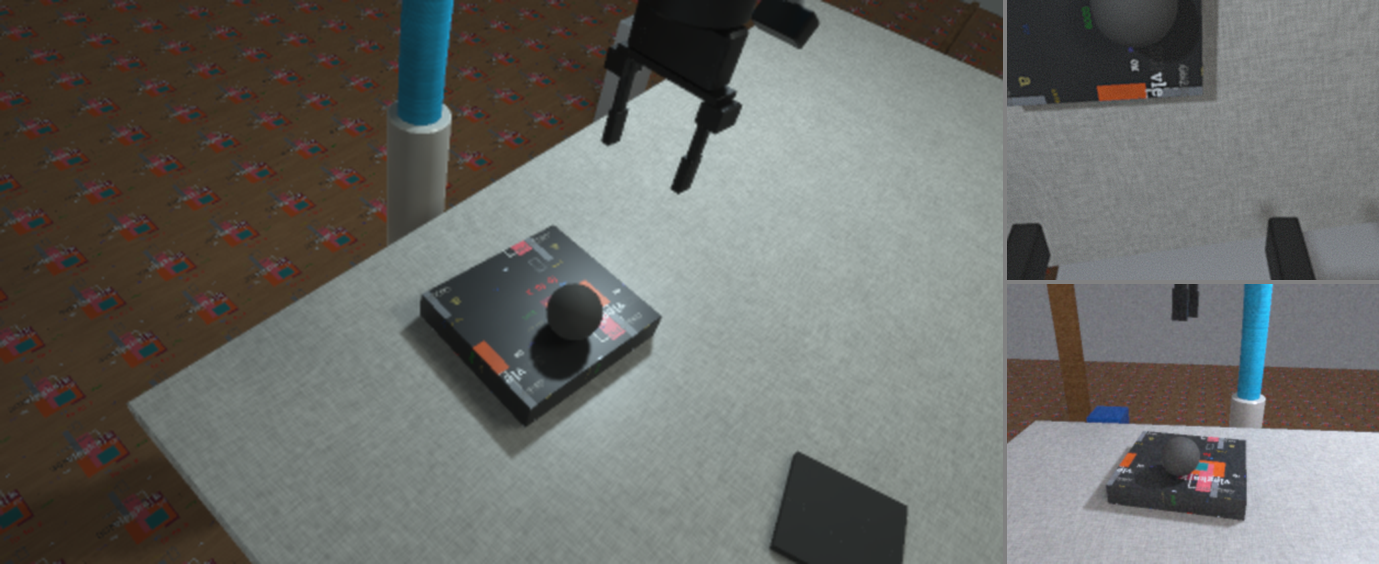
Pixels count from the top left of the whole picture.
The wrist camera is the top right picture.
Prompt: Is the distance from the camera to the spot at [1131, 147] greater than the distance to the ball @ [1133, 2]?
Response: yes

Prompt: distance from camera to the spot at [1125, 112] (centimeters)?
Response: 41.5 centimeters

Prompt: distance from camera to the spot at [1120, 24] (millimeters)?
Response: 260 millimeters

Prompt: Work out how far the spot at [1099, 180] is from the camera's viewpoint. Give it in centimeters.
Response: 47.0 centimeters

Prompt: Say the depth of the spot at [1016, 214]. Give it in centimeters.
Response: 49.6 centimeters

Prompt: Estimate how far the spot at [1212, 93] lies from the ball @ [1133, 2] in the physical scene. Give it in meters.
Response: 0.168 meters

